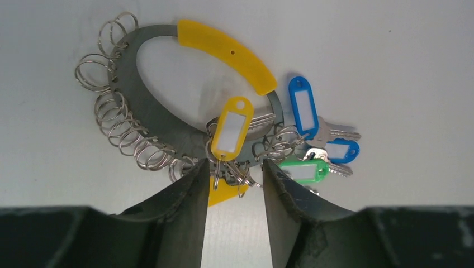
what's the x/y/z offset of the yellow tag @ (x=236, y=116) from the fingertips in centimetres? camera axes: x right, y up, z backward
(0.0, 3.1, -2.2)

